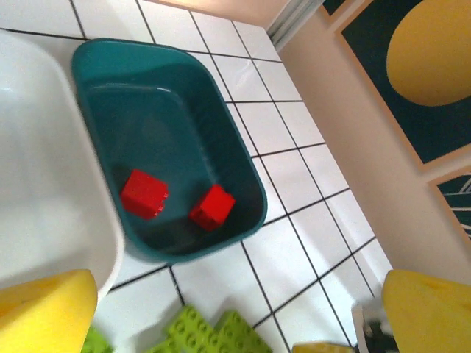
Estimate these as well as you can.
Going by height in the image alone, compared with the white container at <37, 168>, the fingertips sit lower.
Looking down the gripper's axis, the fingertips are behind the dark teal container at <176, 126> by 0.303 metres.
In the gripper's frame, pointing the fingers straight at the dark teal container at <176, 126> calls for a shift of 0.079 metres to the left and 0.036 metres down.
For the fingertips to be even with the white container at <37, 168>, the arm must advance 0.176 metres.
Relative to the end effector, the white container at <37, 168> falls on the left.
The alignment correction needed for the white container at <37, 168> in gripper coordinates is 0.187 metres to the left and 0.040 metres down.
